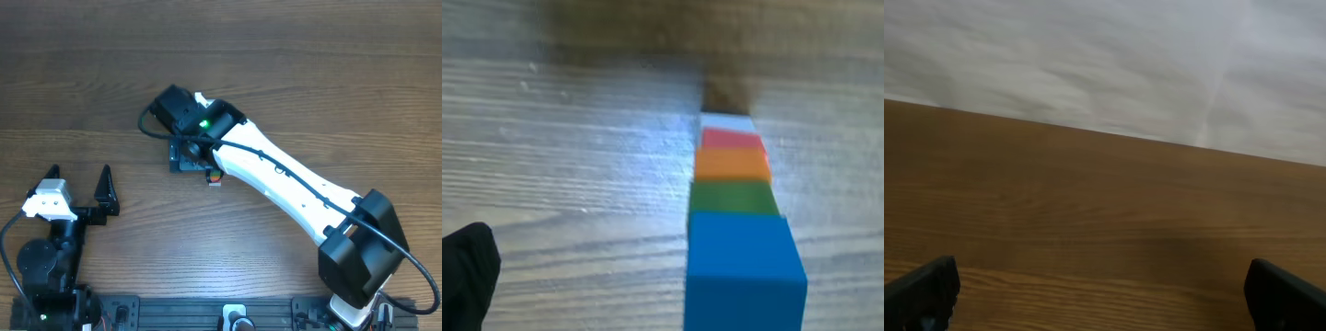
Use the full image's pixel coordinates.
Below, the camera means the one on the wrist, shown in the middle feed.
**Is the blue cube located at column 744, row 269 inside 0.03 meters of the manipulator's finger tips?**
Yes.

